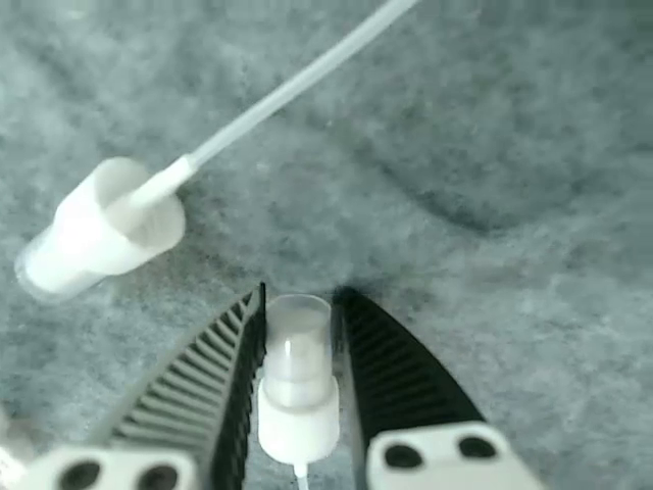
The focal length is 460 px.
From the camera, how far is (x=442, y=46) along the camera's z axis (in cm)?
10.2

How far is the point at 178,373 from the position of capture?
0.322ft

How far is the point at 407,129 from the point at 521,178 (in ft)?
0.098

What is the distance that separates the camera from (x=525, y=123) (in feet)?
0.344

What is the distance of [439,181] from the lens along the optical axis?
11.7 centimetres

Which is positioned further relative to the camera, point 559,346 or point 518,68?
point 559,346

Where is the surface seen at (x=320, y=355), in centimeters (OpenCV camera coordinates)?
(-0.1, 3.0, 13.0)

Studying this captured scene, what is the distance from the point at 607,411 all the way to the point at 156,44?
0.538 feet

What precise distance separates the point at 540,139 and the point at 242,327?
83 millimetres

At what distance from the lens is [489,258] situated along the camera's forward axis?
124mm

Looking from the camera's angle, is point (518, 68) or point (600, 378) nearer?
point (518, 68)

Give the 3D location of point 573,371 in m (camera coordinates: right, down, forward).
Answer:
(0.072, 0.035, 0.135)

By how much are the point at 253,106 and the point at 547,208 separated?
0.256 feet

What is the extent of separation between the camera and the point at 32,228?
159mm

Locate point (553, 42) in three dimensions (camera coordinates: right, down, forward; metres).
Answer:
(0.047, -0.043, 0.096)

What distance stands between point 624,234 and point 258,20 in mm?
101

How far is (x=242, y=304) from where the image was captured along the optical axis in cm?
12.4

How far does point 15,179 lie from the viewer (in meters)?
0.150

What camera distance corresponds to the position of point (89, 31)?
0.120 metres

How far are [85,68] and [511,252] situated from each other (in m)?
0.125
